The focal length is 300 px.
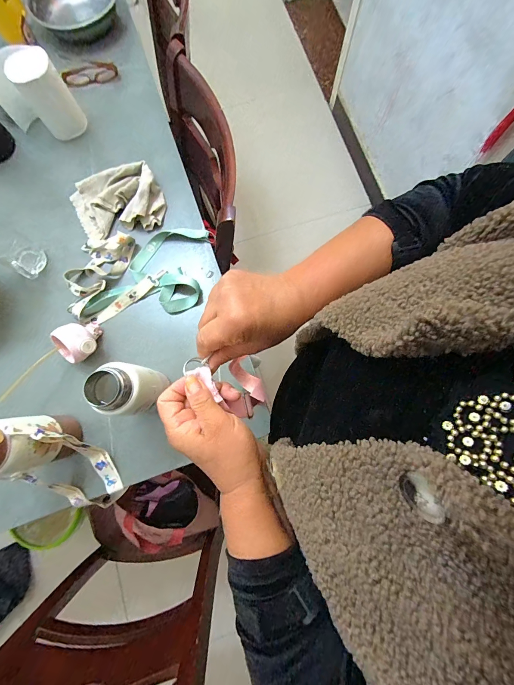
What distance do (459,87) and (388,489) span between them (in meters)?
1.303

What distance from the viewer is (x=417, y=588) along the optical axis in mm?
142

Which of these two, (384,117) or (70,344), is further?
(384,117)

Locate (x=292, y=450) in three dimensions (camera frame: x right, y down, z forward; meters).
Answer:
(0.027, 0.082, 0.224)

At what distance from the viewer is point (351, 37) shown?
1198 millimetres

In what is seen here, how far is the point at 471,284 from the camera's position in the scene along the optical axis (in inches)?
7.37

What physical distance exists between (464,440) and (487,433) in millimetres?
12

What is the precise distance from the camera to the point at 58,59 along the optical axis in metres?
0.683

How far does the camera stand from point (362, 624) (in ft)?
0.544

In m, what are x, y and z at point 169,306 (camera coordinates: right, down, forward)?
(-0.174, -0.073, 0.590)

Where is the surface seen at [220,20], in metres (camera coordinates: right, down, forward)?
(-0.182, -1.591, 1.460)

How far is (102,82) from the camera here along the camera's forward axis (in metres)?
0.689

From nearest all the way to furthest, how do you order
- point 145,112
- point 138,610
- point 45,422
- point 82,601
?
point 45,422 < point 145,112 < point 138,610 < point 82,601

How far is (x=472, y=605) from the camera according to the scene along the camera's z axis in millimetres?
129

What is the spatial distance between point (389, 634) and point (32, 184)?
933mm

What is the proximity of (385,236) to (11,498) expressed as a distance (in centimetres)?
75.8

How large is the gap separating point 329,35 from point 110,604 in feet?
9.262

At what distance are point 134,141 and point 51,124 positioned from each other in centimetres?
16.7

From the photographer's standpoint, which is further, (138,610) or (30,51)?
(138,610)

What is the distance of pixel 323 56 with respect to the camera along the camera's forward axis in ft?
5.077

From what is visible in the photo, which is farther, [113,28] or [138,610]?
[138,610]

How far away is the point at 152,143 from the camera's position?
67.7 centimetres

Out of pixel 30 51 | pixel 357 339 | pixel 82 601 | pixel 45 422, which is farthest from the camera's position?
pixel 82 601
